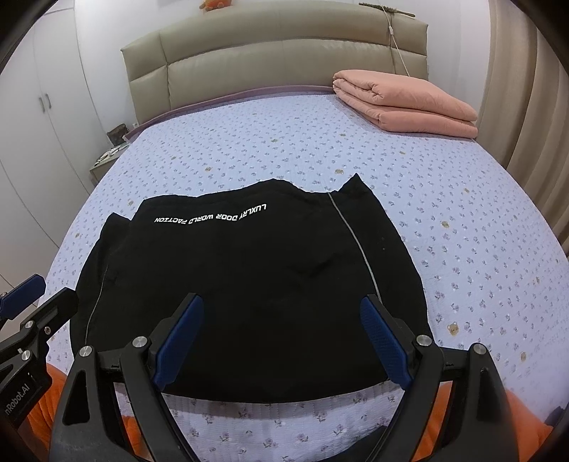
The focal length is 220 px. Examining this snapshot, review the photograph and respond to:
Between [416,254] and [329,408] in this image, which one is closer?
[329,408]

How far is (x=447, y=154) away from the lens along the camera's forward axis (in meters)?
0.579

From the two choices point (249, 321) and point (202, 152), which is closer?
point (249, 321)

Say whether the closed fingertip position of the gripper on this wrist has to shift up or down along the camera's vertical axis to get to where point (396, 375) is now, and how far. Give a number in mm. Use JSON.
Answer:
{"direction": "down", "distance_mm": 19}

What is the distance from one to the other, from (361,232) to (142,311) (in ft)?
0.993

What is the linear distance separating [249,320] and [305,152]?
1.667 ft

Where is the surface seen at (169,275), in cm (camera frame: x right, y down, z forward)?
(-14.0, 4.8, 24.2)

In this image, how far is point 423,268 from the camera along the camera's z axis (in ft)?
1.077

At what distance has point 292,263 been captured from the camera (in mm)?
252

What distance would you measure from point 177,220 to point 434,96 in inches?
38.76

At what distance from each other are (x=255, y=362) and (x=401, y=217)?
385mm

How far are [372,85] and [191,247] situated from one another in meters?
0.825

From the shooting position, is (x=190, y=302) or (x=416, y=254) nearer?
(x=190, y=302)

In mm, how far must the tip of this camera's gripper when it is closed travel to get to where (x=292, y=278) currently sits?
115

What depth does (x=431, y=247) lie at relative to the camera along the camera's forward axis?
0.353 m

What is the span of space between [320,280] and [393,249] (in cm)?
10.4

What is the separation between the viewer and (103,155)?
3.670 feet

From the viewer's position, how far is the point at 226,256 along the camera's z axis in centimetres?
26.0

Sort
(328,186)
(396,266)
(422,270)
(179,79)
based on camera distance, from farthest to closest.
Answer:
(179,79), (328,186), (422,270), (396,266)

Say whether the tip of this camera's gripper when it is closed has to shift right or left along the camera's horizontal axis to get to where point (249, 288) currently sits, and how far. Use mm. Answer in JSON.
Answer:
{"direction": "left", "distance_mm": 39}

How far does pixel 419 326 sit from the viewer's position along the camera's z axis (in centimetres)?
19.7

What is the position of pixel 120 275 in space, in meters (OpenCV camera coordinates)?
(-0.233, 0.056, 0.248)

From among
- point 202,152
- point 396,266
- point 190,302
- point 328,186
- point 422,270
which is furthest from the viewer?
point 202,152

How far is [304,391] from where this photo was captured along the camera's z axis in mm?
184

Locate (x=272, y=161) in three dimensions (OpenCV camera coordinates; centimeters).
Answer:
(-2.7, -20.3, 56.8)

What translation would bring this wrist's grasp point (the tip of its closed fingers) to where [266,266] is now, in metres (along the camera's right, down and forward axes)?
(-0.020, -0.003, 0.123)

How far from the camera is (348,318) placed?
21.4 centimetres
